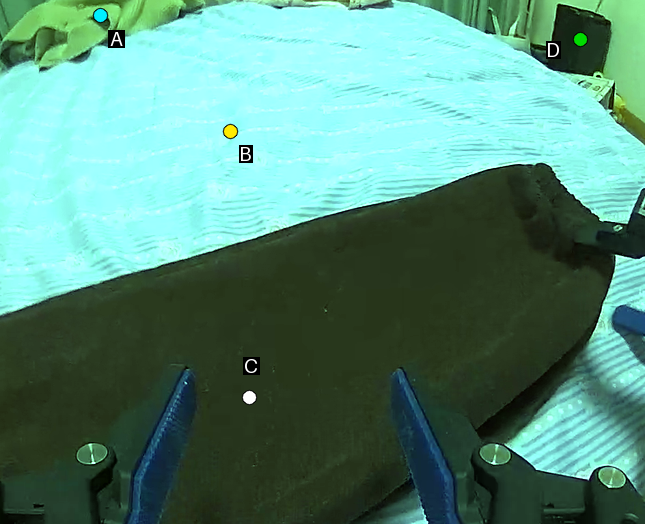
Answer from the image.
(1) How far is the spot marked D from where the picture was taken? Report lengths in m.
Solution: Roughly 1.711 m from the viewpoint.
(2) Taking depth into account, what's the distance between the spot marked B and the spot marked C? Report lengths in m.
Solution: 0.326 m or so.
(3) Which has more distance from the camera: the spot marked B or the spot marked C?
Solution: Looks like the spot marked B.
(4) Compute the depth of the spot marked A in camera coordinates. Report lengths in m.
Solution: 0.794 m, roughly.
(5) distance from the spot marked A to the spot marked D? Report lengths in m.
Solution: The distance is about 2.225 m.
